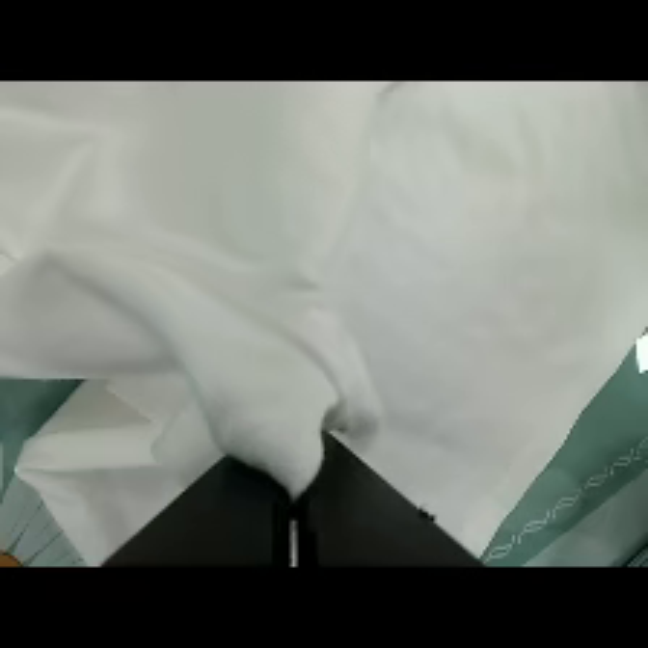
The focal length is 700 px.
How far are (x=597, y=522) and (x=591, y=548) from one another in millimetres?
18

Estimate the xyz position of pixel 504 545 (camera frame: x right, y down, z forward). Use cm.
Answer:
(12.4, 12.9, 42.4)

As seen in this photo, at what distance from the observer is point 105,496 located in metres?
0.266

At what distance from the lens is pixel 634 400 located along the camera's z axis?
50.7 cm

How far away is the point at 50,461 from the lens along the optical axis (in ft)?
0.831

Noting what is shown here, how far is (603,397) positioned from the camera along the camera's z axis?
0.481m

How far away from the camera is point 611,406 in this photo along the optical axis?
489mm

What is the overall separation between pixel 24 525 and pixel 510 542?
11.58 inches

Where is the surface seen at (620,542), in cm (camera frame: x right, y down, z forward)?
(22.8, 14.9, 49.7)

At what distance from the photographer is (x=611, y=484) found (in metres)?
0.491

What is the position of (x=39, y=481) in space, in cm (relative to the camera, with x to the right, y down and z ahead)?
(-9.6, 5.4, 25.4)

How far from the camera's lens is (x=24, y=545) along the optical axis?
25.3cm

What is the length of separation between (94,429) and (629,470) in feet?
1.330

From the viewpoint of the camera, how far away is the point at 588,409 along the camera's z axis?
0.471 metres

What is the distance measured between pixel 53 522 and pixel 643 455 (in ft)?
1.413

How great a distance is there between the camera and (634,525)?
50.8cm
